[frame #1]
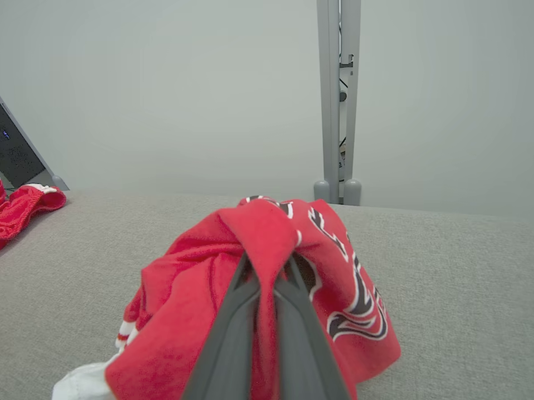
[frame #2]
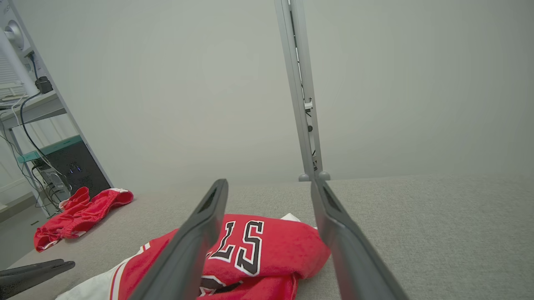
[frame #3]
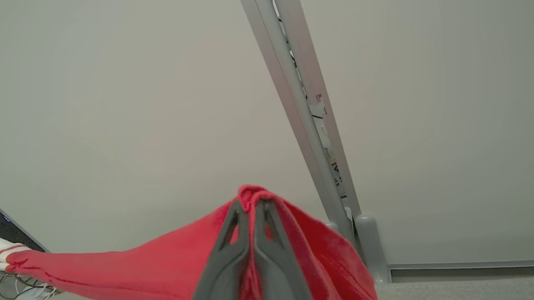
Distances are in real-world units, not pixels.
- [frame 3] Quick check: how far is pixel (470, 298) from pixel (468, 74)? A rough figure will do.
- roughly 238 millimeters
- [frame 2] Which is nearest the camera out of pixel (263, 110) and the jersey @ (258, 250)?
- the jersey @ (258, 250)
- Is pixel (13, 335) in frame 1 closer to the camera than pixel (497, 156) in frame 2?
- yes
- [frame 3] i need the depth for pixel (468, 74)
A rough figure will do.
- roughly 337 millimeters
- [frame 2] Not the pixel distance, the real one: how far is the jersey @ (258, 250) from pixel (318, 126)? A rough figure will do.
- roughly 544 millimeters
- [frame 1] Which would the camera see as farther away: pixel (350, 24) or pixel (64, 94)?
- pixel (64, 94)
